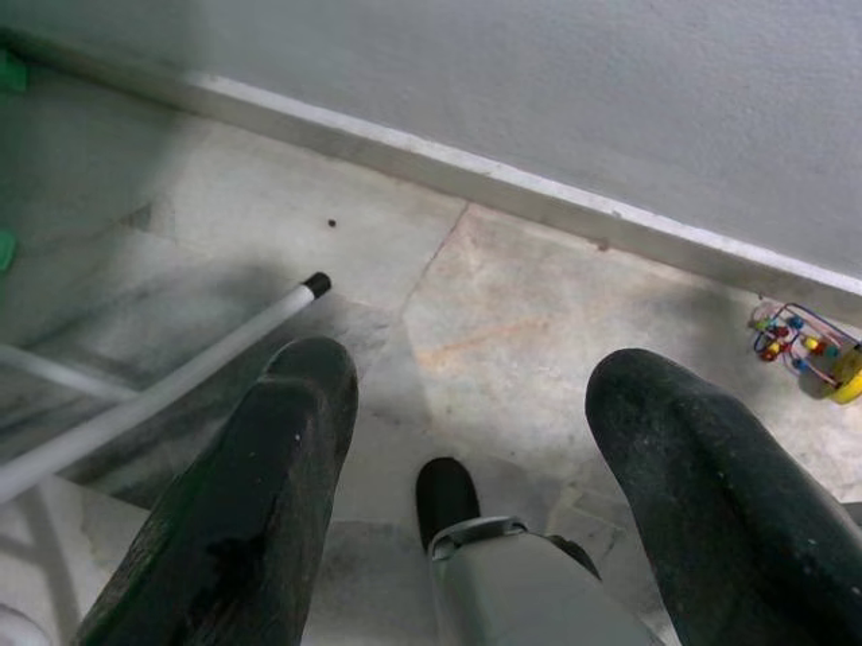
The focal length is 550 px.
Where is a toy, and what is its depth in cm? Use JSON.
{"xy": [812, 346], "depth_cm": 64.9}
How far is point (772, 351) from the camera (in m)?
0.652
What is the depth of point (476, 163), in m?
0.622
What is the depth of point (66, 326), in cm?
74.8
